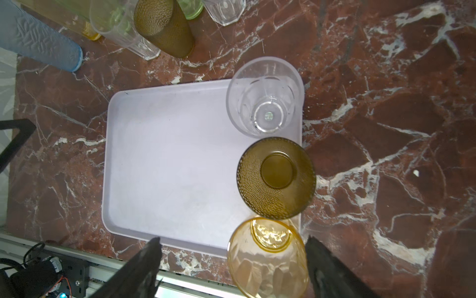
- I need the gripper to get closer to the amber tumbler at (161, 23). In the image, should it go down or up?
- up
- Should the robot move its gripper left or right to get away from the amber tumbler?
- right
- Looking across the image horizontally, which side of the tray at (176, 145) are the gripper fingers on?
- right
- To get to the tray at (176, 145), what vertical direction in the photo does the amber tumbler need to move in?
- down
